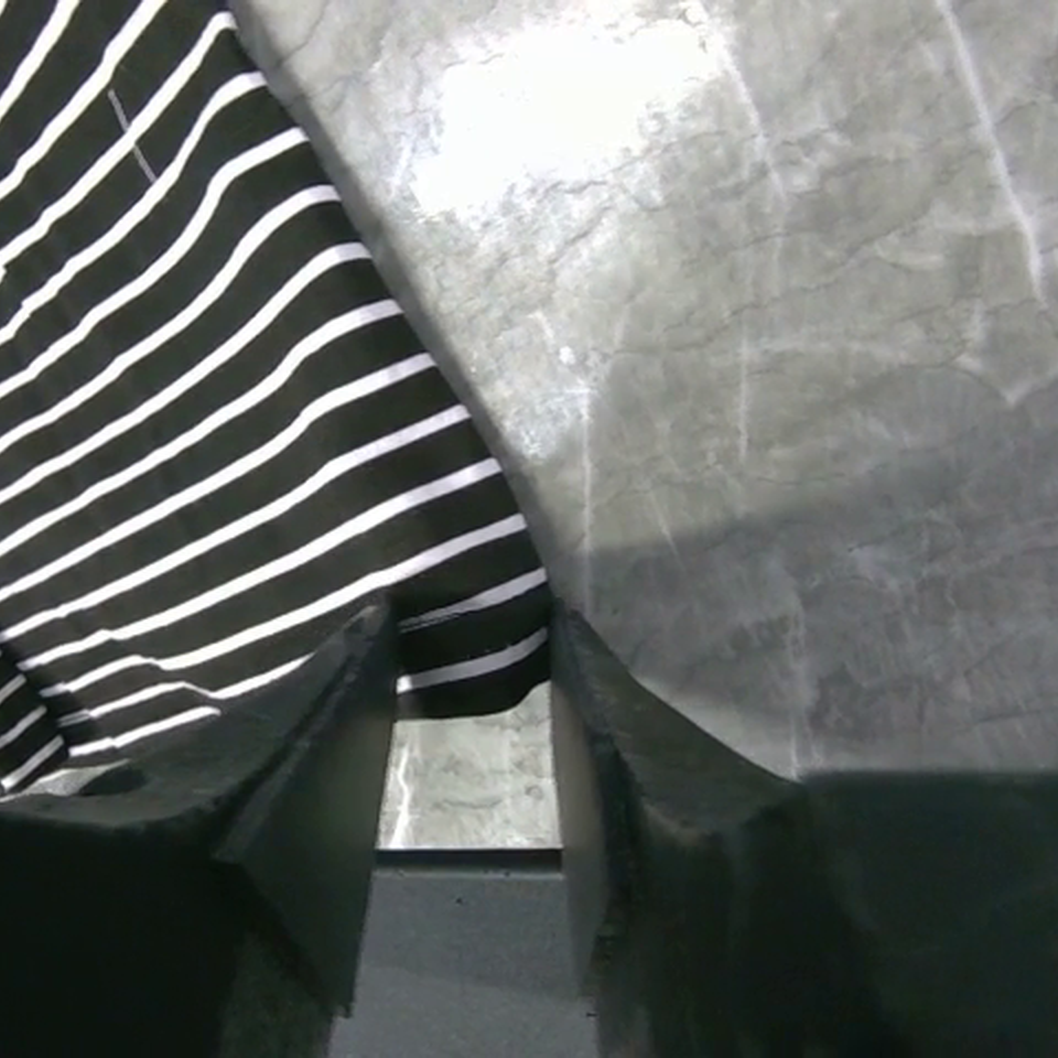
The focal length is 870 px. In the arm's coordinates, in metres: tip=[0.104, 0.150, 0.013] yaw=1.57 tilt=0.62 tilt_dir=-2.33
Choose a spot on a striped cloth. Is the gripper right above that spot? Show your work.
Striped cloth: pixel (120, 424)
Where the gripper would land: (477, 626)
Offset right in the image ≈ -0.082 m
Offset up in the image ≈ 0.024 m
Image right, in the arm's axes = (cos(yaw), sin(yaw)) = (cos(1.57), sin(1.57)) = (0.001, 1.000)
Image up, in the arm's axes = (-sin(yaw), cos(yaw)) = (-1.000, 0.001)
Move = offset right · image right + offset up · image up = -0.082 · (0.001, 1.000) + 0.024 · (-1.000, 0.001) = (-0.024, -0.082) m
Target = tip + move = (0.104, 0.150) + (-0.024, -0.082) = (0.080, 0.068) m
Length of the move = √((-0.024)² + (-0.082)²) = 0.085 m
Lined up (within 0.02 m)? 0.085 ≥ 0.02, so no
